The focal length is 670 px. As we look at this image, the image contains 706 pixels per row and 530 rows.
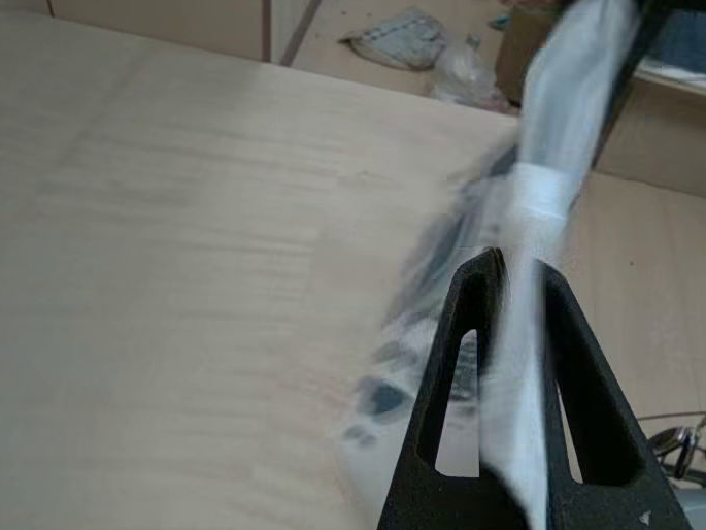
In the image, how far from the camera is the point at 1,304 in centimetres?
29.3

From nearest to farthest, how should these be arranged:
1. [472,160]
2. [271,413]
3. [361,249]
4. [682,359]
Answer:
[271,413]
[361,249]
[472,160]
[682,359]

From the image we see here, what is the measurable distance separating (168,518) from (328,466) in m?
0.058

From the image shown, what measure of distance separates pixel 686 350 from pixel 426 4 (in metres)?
1.195

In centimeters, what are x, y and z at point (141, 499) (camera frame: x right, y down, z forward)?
(-7.4, 8.3, 24.5)

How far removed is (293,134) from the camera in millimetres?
382

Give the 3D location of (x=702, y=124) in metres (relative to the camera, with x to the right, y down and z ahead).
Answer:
(0.719, -0.294, 1.322)

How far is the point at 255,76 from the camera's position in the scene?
411 millimetres

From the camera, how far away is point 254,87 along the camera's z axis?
1.330 feet

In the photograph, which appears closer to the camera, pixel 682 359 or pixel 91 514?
pixel 91 514

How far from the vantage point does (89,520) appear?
239 mm

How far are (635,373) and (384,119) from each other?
94.7 centimetres

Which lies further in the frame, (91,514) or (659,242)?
(659,242)

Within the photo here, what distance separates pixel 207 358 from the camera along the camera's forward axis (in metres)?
0.286

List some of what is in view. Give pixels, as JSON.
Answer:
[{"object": "bag", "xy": [556, 123]}]

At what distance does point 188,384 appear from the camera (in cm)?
27.8

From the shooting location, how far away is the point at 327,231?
1.112 feet

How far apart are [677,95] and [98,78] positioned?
3.997 feet
